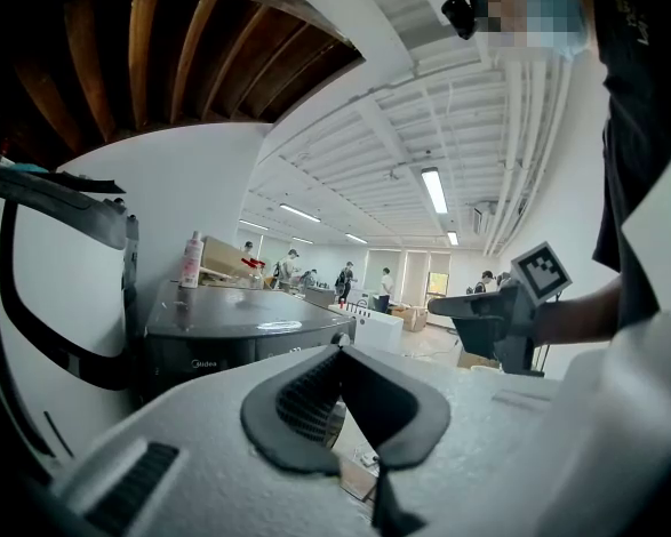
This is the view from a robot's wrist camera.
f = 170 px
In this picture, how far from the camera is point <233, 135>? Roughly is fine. About 1.3 m.
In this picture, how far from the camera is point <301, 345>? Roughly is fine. About 0.4 m.
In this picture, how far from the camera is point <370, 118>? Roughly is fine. About 1.2 m.
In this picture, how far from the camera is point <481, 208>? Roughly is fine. About 2.4 m.
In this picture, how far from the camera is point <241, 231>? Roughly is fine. About 5.0 m.
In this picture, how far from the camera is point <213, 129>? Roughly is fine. About 1.1 m.
